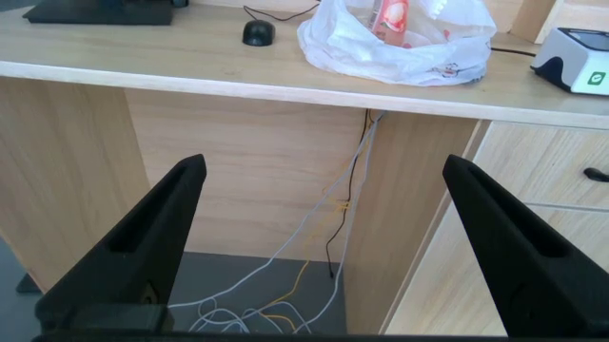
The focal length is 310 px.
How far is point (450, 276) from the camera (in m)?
0.587
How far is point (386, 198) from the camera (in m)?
0.764
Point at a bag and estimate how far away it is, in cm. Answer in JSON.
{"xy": [441, 58], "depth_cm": 37.2}
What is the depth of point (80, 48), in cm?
45.1
